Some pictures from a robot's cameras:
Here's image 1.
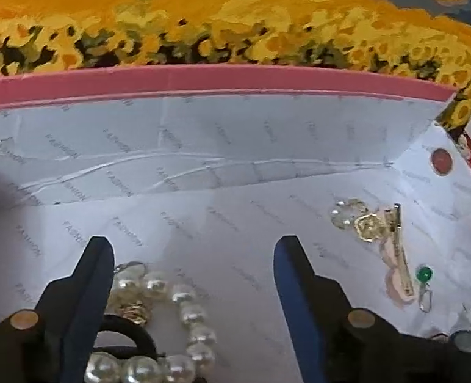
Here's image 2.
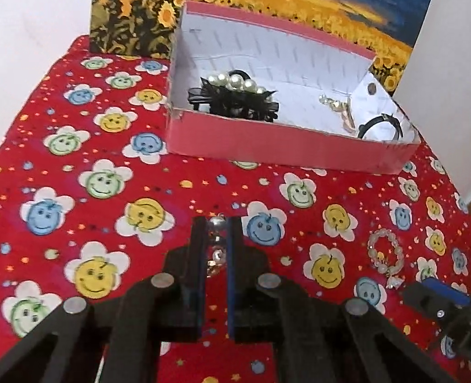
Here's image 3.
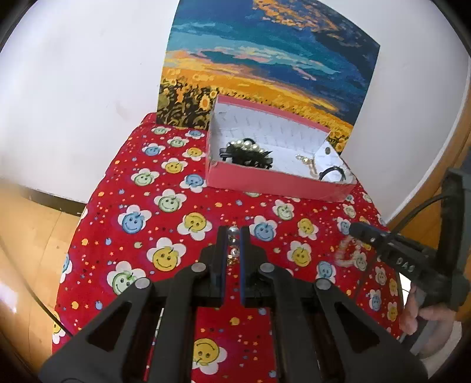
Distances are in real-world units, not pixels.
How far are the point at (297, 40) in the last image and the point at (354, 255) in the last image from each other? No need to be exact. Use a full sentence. The point at (297, 40) in the last image and the point at (354, 255) in the last image sit about 0.42 meters from each other.
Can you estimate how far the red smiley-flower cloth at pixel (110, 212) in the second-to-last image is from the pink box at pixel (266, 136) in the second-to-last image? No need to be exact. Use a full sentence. A straight line from the pink box at pixel (266, 136) in the second-to-last image to the red smiley-flower cloth at pixel (110, 212) in the second-to-last image would be 0.13 meters long.
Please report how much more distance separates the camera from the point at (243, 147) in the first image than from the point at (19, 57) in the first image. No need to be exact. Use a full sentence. The point at (243, 147) in the first image is more remote from the camera than the point at (19, 57) in the first image by 0.06 meters.
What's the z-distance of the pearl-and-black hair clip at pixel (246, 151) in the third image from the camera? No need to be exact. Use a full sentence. Relative to the camera, the pearl-and-black hair clip at pixel (246, 151) in the third image sits at a depth of 0.27 meters.
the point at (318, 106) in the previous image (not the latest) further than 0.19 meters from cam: yes
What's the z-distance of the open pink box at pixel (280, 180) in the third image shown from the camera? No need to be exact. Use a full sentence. The open pink box at pixel (280, 180) in the third image shown lies at roughly 0.25 meters from the camera.
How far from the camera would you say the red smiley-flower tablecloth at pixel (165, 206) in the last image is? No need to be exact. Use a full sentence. The red smiley-flower tablecloth at pixel (165, 206) in the last image lies at roughly 0.21 meters from the camera.
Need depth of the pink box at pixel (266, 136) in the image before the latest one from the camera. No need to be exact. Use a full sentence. The pink box at pixel (266, 136) in the image before the latest one sits 0.22 meters from the camera.
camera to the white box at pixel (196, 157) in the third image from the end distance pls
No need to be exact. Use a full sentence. The white box at pixel (196, 157) in the third image from the end appears at a camera distance of 0.20 meters.
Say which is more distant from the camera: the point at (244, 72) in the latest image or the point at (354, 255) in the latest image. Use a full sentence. Between the point at (244, 72) in the latest image and the point at (354, 255) in the latest image, the one lying at greater depth is the point at (244, 72) in the latest image.
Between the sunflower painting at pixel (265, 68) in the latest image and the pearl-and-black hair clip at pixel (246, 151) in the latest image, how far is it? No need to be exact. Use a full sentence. The segment joining the pearl-and-black hair clip at pixel (246, 151) in the latest image and the sunflower painting at pixel (265, 68) in the latest image has a length of 0.20 meters.
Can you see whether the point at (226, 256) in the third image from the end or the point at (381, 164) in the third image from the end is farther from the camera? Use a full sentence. Of the point at (226, 256) in the third image from the end and the point at (381, 164) in the third image from the end, the one with the larger depth is the point at (381, 164) in the third image from the end.
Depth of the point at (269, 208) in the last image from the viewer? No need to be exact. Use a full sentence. Along the camera's viewing axis, the point at (269, 208) in the last image is 0.26 meters out.
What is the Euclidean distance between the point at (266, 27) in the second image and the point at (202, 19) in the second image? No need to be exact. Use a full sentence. A straight line from the point at (266, 27) in the second image to the point at (202, 19) in the second image would be 0.08 meters long.
